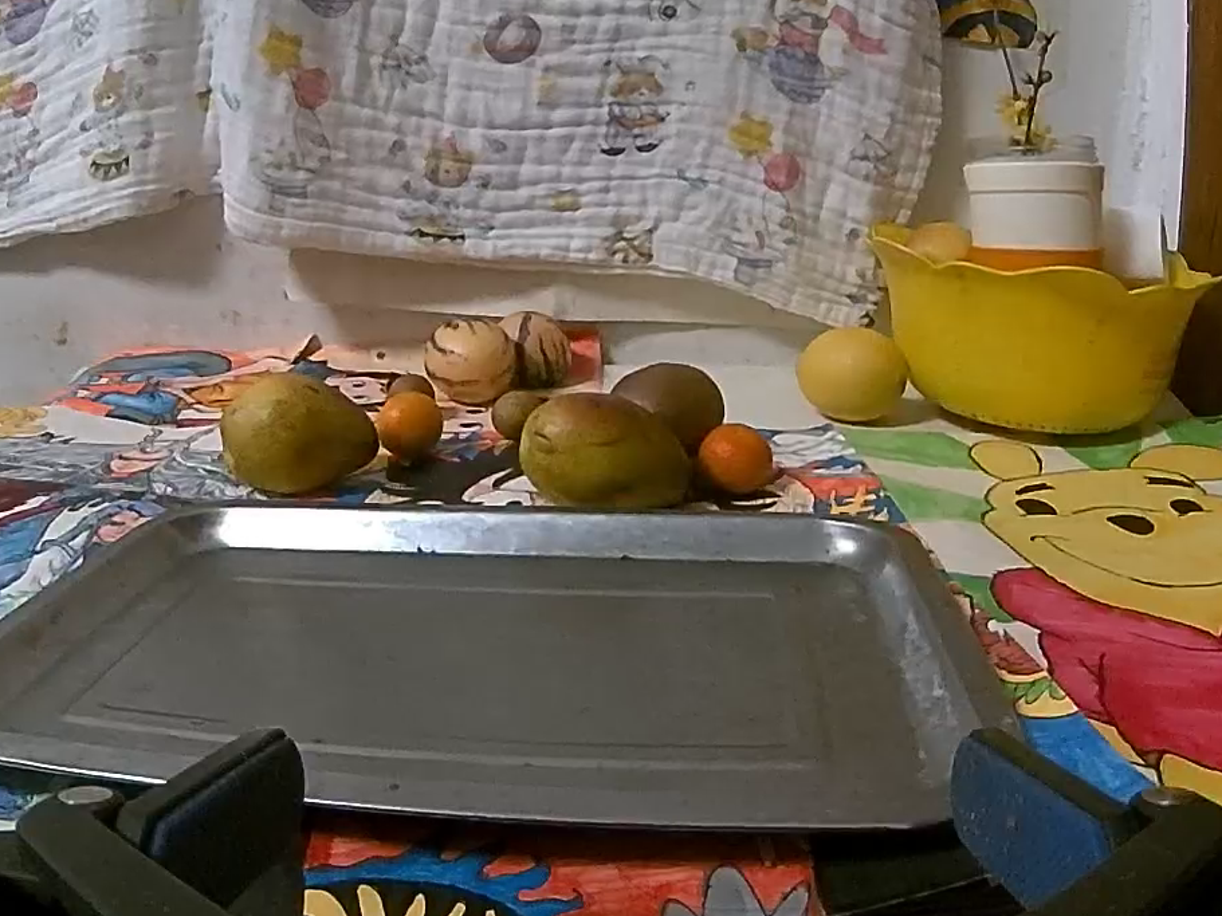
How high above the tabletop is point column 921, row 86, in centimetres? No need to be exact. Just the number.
19
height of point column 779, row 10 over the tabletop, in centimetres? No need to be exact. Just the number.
24
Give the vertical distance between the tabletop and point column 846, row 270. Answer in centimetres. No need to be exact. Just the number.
7
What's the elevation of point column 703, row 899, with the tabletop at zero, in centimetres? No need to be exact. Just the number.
0
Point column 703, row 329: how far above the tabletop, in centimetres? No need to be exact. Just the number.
2
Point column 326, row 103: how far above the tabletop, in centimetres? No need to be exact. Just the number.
18
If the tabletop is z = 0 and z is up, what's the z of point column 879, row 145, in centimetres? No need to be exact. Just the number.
15
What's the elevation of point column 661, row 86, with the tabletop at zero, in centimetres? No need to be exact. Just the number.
18
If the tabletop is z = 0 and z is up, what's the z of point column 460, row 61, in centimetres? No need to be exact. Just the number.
20
